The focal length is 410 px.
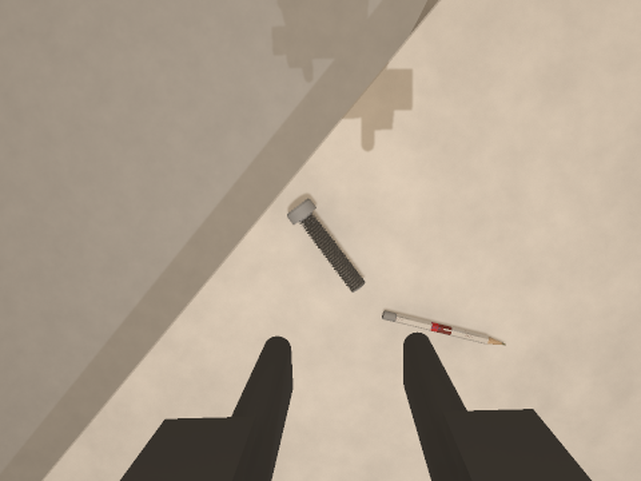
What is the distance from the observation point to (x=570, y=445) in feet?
1.595

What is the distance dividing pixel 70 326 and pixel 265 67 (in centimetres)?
94.4

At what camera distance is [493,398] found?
481mm

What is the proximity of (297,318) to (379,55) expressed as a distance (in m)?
0.871

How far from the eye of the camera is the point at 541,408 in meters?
0.480

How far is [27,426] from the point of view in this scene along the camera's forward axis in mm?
1334

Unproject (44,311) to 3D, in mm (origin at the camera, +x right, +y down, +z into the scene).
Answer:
(-806, 210, 1266)

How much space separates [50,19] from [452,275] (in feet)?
4.093

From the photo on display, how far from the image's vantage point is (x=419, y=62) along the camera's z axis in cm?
42.2

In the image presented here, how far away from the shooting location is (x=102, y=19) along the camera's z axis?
1119 millimetres

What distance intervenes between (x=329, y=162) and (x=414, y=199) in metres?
0.102

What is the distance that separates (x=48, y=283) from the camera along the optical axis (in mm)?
1251

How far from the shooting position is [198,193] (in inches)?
46.57

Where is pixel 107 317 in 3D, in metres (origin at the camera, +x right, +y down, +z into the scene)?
(-0.624, 0.227, 1.260)

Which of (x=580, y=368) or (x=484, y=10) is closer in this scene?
(x=484, y=10)
